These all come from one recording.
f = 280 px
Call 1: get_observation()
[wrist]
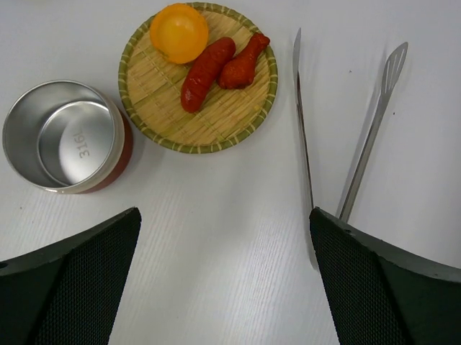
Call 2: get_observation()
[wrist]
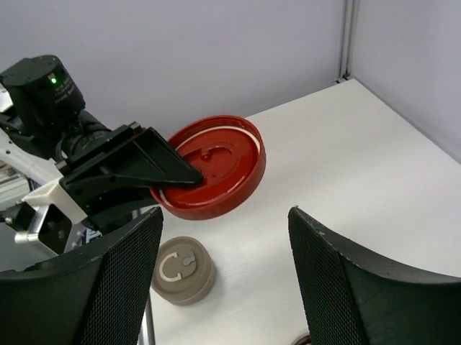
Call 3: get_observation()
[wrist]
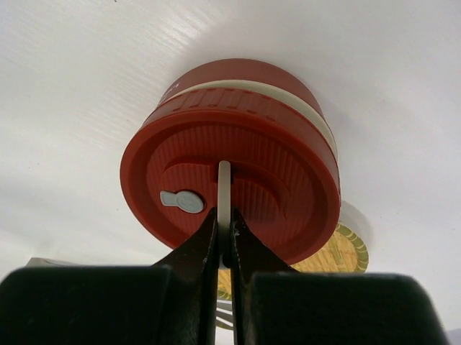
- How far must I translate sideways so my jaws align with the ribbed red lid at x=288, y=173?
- 1.2 inches to the right.
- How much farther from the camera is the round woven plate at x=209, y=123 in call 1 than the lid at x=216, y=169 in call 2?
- 2.1 inches.
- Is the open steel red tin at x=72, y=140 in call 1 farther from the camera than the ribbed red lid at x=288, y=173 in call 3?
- Yep.
